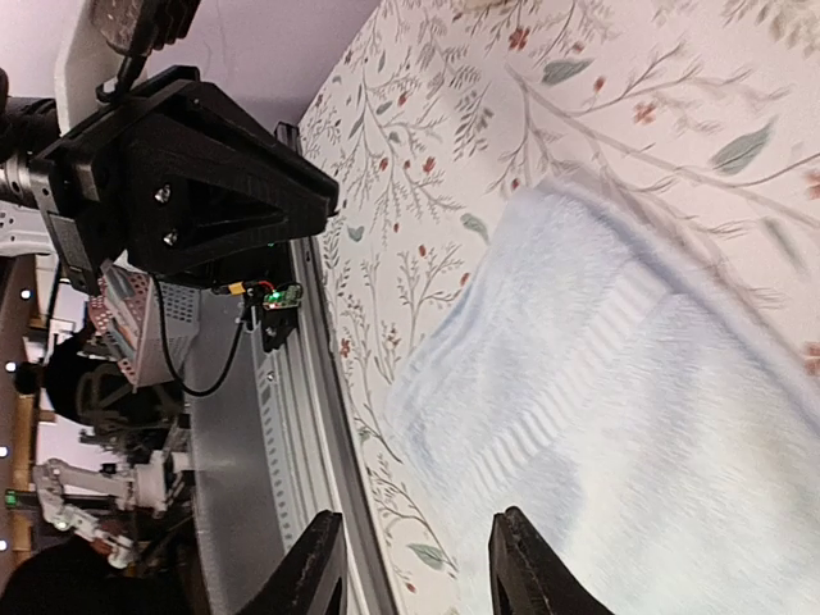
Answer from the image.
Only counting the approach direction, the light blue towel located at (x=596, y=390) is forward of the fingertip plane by 0.08 m.
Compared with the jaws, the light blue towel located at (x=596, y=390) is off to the right.
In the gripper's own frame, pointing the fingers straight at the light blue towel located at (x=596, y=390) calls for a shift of 0.08 m right and 0.02 m down.
